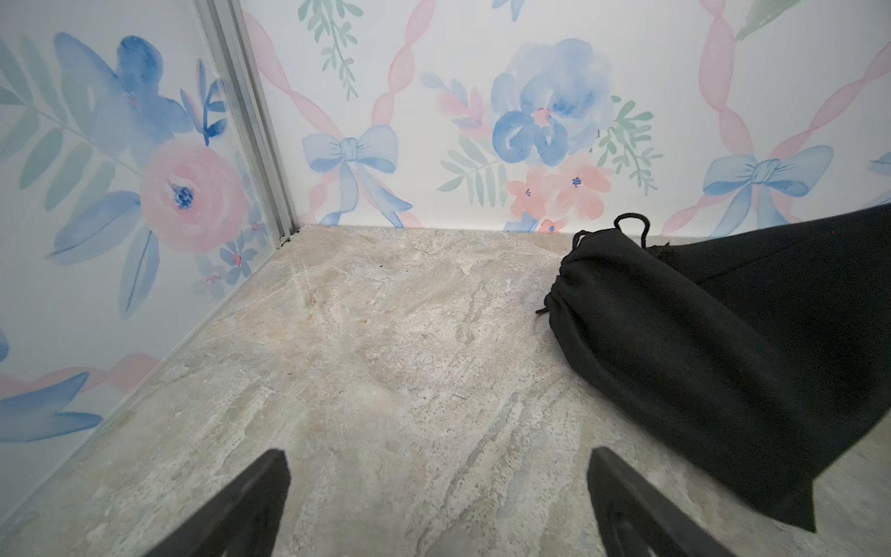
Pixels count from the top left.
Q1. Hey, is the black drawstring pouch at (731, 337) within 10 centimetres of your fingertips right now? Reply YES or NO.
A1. NO.

